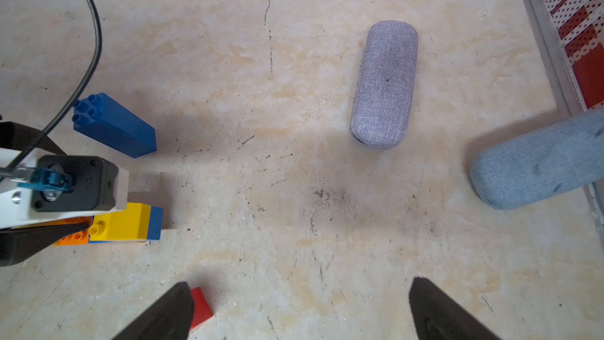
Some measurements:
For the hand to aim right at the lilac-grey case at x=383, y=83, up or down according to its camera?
up
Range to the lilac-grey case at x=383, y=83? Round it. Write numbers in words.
twenty-six centimetres
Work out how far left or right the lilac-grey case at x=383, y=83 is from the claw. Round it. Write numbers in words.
nine centimetres right
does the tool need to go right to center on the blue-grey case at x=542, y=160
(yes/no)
yes
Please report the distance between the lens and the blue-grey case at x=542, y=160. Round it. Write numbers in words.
twenty-two centimetres
